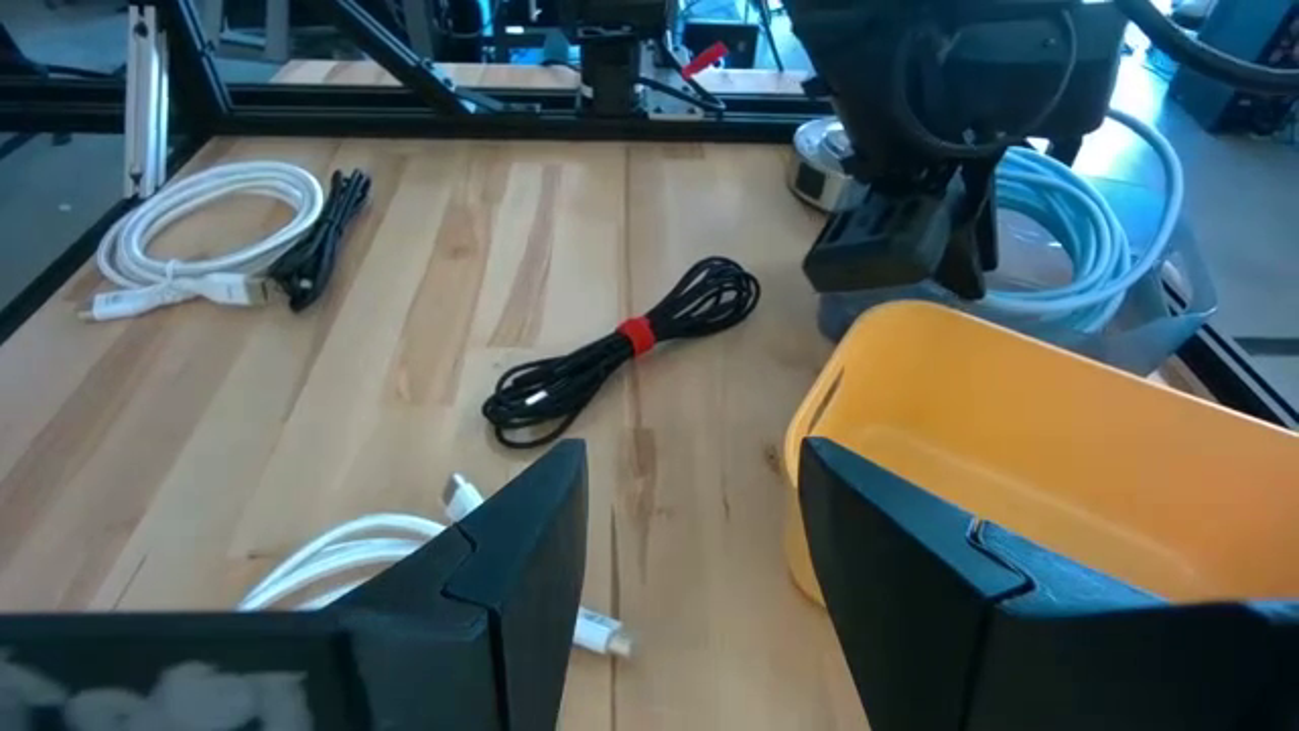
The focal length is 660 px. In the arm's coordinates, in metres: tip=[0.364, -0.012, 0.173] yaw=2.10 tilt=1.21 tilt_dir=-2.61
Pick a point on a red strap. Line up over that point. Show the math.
Red strap: at (634, 327)
Going straight down, the gripper lands: below the image
Error right in the image ≈ -0.019 m
Error up in the image ≈ 0.230 m
Image right, in the arm's axes = (cos(yaw), sin(yaw)) = (cos(2.10), sin(2.10)) = (-0.505, 0.863)
Image up, in the arm's axes = (-sin(yaw), cos(yaw)) = (-0.863, -0.505)
Move = error right × image right + error up × image up = -0.019 × (-0.505, 0.863) + 0.230 × (-0.863, -0.505) = (-0.189, -0.133) m
New position = tip + move = (0.364, -0.012) + (-0.189, -0.133) = (0.175, -0.145) m
Length of the move = √((-0.189)² + (-0.133)²) = 0.231 m
Lined up before moving (within 0.02 m)? 0.231 ≥ 0.02, so no
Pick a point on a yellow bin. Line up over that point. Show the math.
Yellow bin: at (1139, 478)
Going straight down, the gripper lands: below the image
Error right in the image ≈ 0.214 m
Error up in the image ≈ 0.120 m
Image right, in the arm's axes = (cos(yaw), sin(yaw)) = (cos(2.10), sin(2.10)) = (-0.505, 0.863)
Image up, in the arm's axes = (-sin(yaw), cos(yaw)) = (-0.863, -0.505)
Move = error right × image right + error up × image up = 0.214 × (-0.505, 0.863) + 0.120 × (-0.863, -0.505) = (-0.212, 0.124) m
New position = tip + move = (0.364, -0.012) + (-0.212, 0.124) = (0.152, 0.112) m
Length of the move = √((-0.212)² + 0.124²) = 0.246 m
Lined up before moving (within 0.02 m)? 0.246 ≥ 0.02, so no
